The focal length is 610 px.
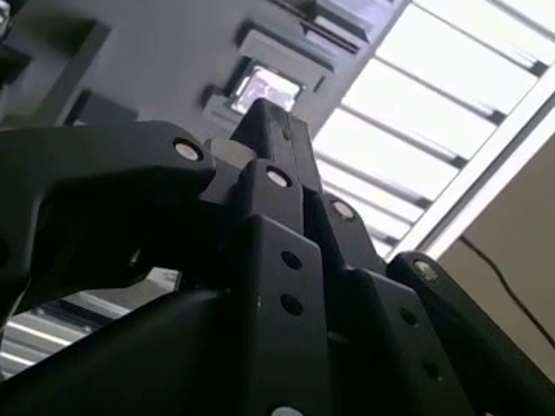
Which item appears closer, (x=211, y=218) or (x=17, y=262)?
(x=17, y=262)

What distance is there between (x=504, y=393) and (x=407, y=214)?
353 mm

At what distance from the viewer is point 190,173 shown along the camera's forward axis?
107mm

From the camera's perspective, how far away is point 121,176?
95 mm

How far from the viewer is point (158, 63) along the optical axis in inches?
14.06

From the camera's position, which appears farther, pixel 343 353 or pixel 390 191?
pixel 390 191

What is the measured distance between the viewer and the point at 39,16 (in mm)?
337

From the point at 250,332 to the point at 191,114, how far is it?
31.7cm

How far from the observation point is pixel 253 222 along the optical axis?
98 mm

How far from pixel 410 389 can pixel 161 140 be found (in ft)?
0.20

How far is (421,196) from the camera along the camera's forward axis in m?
0.44

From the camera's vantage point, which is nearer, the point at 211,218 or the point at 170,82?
the point at 211,218

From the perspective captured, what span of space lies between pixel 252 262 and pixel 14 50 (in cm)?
31.9

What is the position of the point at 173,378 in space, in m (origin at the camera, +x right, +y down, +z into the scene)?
(-0.012, 0.020, 0.073)

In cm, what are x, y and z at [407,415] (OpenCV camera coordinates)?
(1.6, 2.5, 7.6)

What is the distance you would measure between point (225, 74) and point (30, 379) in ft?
1.03

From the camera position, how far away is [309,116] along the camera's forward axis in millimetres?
381

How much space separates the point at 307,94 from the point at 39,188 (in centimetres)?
29.9

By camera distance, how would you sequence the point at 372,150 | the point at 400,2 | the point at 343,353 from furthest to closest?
the point at 372,150 → the point at 400,2 → the point at 343,353

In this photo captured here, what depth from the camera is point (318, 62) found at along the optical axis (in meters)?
0.35

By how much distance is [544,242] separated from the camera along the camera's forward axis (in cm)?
146.3

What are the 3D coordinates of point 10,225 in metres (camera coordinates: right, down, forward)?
(-0.033, 0.002, 0.074)

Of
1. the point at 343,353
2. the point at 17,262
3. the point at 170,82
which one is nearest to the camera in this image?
the point at 17,262
